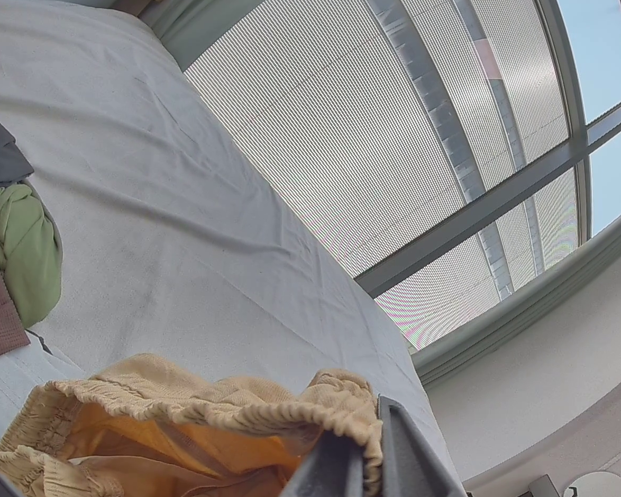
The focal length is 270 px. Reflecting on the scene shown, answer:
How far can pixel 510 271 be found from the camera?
152.8cm

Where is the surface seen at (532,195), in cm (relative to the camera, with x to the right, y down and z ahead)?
(121.8, -31.7, 120.1)

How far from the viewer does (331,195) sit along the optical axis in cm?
128.3

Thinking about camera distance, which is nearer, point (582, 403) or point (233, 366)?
point (233, 366)

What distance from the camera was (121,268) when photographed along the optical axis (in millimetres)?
316

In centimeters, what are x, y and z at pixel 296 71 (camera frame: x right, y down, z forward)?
(-7.8, -69.8, 99.4)

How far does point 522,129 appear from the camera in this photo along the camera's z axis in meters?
1.16

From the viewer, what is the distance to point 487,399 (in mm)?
1537

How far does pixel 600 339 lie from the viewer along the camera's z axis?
1210mm

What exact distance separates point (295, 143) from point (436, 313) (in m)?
1.35

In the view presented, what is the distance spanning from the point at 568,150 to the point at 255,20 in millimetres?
1782

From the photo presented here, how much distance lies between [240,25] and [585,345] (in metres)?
2.74

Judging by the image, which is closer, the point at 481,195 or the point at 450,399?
the point at 481,195

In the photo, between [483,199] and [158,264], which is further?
[483,199]

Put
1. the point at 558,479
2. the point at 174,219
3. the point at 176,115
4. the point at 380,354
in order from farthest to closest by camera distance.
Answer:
the point at 558,479 → the point at 380,354 → the point at 176,115 → the point at 174,219

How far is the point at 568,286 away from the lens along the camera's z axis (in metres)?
1.47

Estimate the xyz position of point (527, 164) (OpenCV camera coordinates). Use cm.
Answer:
(125.5, -52.1, 126.2)

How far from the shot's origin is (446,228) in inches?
54.39

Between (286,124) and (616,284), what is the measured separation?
8.611 feet

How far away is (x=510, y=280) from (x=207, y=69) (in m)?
2.10

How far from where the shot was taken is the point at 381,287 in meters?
1.45

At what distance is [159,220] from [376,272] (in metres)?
1.26

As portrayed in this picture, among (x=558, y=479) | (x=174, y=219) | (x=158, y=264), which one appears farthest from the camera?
(x=558, y=479)
